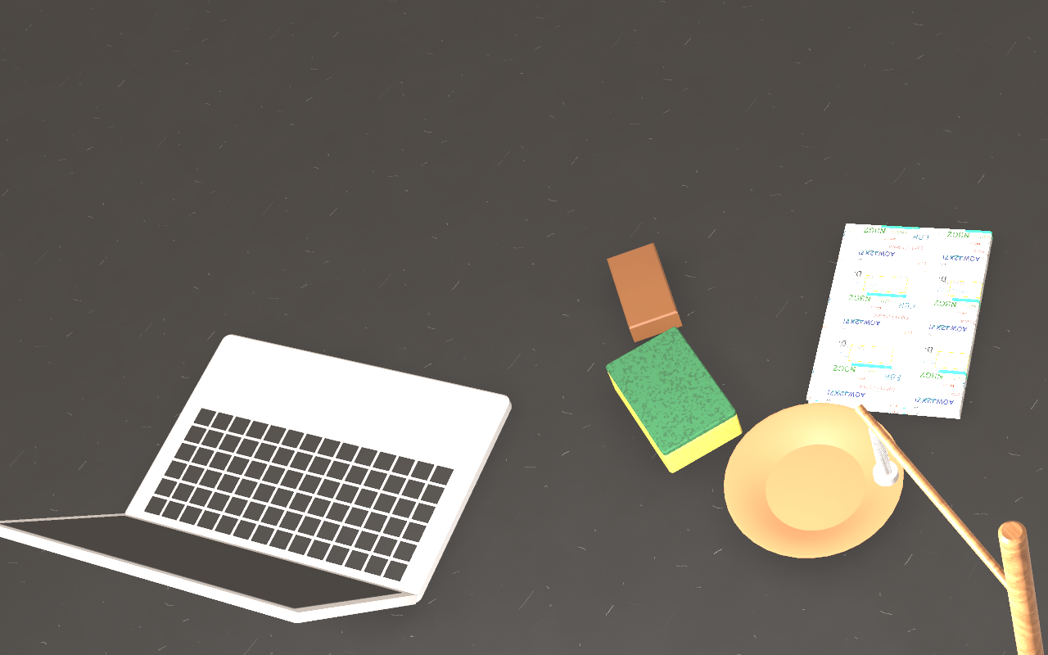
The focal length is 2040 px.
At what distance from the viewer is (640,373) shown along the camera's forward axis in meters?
1.714

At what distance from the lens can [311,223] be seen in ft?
6.435

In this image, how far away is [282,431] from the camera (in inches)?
71.20

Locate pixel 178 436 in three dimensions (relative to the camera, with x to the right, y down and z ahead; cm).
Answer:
(-31.1, 9.9, 183.7)

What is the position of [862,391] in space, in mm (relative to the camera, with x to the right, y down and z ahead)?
(278, 53, 1675)

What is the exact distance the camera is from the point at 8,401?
193.3 centimetres

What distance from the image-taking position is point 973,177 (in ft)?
5.850

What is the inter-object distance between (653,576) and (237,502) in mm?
384

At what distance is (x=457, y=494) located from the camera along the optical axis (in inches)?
67.75

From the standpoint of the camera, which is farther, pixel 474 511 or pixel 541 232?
pixel 541 232

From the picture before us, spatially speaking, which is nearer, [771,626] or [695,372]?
[771,626]

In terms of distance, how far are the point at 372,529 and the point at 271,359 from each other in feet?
0.731

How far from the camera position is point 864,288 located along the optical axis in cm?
173.4

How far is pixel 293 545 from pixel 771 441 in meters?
0.415

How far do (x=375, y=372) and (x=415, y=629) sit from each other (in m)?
0.260

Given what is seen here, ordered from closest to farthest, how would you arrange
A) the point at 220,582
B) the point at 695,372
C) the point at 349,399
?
the point at 220,582 → the point at 695,372 → the point at 349,399

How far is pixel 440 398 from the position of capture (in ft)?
5.852
